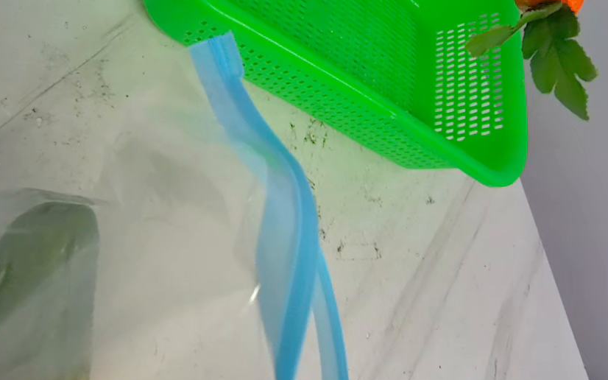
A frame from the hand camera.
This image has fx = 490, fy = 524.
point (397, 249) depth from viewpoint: 18.2in
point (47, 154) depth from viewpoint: 11.3in
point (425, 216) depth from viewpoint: 19.6in
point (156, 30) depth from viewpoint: 13.6in
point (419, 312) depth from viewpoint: 18.3in
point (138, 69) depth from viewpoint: 13.1in
